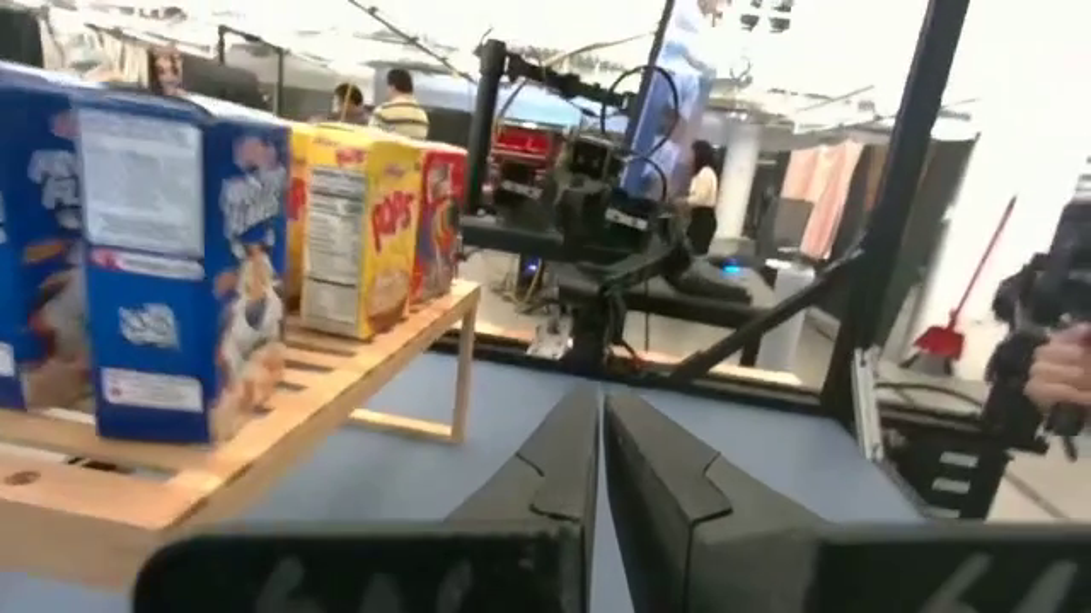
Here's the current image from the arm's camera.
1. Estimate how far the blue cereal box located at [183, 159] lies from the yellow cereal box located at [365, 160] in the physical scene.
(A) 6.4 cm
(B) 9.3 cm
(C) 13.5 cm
C
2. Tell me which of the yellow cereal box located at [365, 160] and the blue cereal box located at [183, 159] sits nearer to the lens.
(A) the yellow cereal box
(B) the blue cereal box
B
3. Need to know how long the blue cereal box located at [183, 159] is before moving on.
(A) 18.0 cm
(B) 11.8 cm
B
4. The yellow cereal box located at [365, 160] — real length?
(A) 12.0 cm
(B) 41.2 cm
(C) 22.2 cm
A
